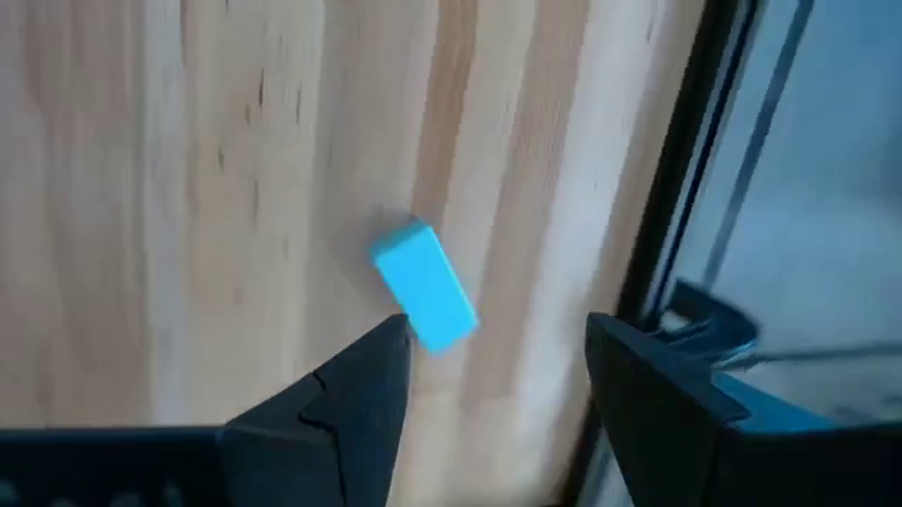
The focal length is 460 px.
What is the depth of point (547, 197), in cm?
24.0
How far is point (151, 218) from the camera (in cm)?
17.1
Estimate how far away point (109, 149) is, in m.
0.158
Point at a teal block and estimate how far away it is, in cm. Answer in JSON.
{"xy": [412, 262], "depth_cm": 20.3}
